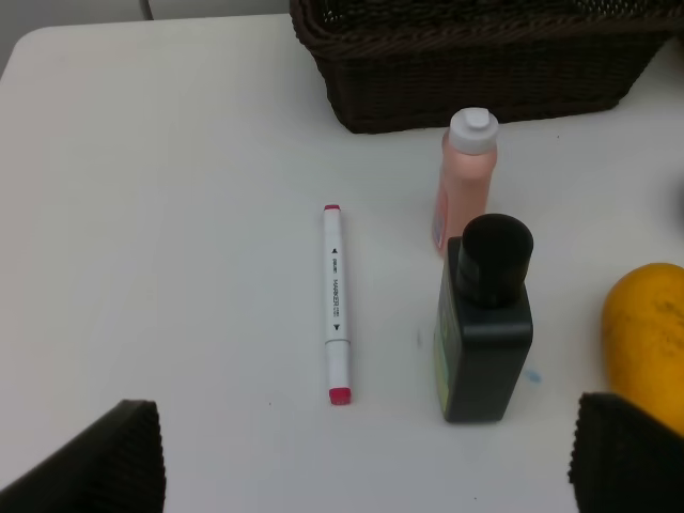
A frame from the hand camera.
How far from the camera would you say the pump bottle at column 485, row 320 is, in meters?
Approx. 0.301 meters.

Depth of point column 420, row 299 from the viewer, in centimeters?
Approx. 43.4 centimeters.

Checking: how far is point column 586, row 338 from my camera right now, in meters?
Approx. 0.414 meters.

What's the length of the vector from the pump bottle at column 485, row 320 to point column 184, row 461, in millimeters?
Approx. 192 millimeters.

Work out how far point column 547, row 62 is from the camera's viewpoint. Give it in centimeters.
Approx. 47.7 centimeters.

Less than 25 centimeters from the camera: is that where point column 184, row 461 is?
Nope.

